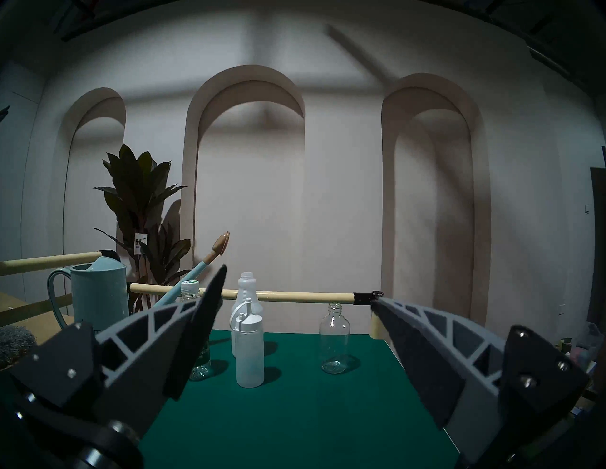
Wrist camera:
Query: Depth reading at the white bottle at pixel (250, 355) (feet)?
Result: 1.3
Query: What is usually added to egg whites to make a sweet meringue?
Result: Sugar
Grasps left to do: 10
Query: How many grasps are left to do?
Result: There are 10 grasps left to do.
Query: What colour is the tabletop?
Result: Dark green
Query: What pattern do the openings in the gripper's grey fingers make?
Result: The openings form a row of roughly triangular gaps separated by slanted ribs.
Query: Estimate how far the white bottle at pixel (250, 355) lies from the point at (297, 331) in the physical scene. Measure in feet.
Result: 4.0
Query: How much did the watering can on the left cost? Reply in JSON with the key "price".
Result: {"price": "can't tell from the photo"}
